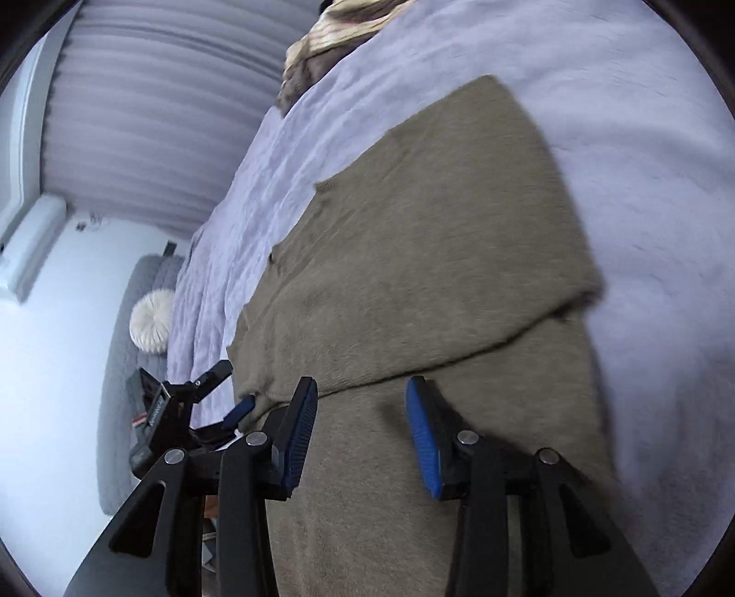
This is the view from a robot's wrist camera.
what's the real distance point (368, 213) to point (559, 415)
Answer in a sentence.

The 3D distance between point (368, 213) and point (559, 415) comes to 17.9 centimeters.

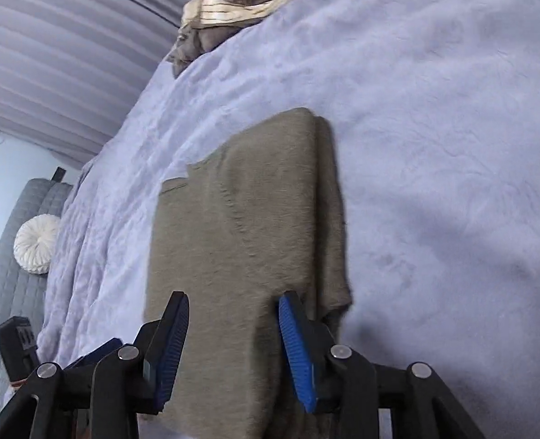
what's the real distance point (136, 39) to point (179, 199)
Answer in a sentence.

The 3D distance between point (136, 39) and point (179, 199) comes to 168.5 centimeters.

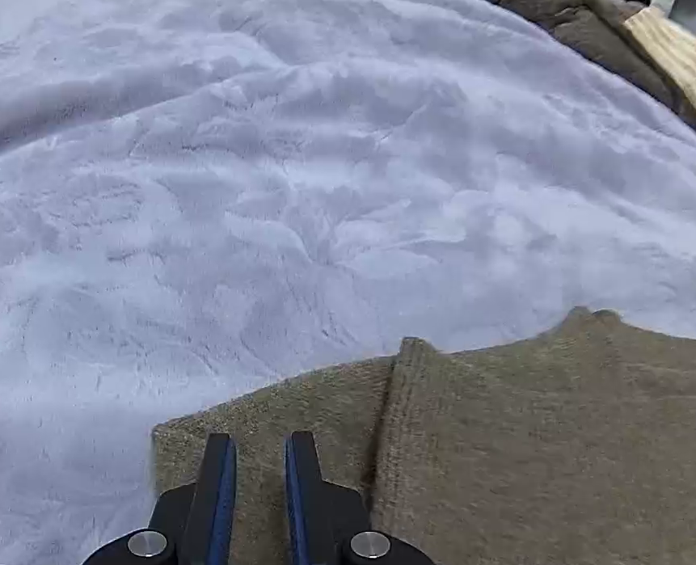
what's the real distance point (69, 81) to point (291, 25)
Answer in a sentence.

The 3D distance between point (69, 81) and point (291, 25) comes to 18.6 centimeters.

